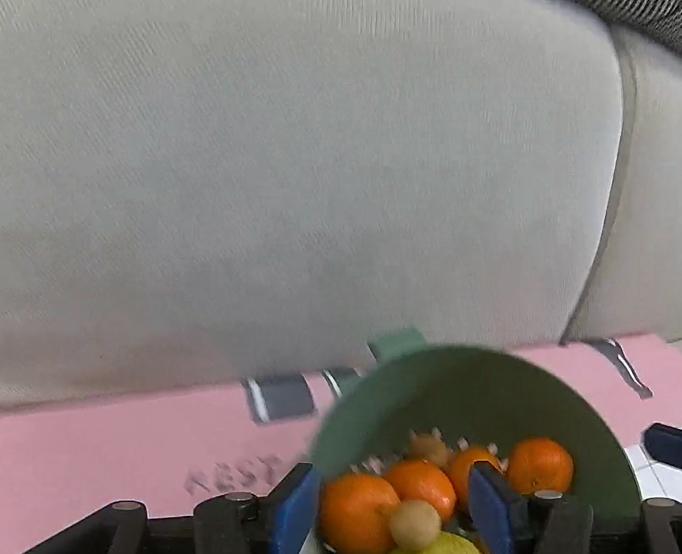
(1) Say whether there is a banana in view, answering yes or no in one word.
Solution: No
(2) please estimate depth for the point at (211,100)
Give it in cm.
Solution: About 26.9 centimetres.
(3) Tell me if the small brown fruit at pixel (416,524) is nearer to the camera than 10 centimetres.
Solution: Nope.
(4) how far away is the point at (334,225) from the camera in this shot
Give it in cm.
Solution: About 31.7 centimetres.
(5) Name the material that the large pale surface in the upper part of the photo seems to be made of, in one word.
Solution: Fabric
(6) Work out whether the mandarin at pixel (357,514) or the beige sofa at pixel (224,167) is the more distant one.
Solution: The beige sofa.
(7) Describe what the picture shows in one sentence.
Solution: A green bowl holding orange citrus fruits, small brownish round items and something yellow-green sits on a pink printed surface in front of a pale upholstered sofa, with black and blue gripper fingers reaching in from the bottom.
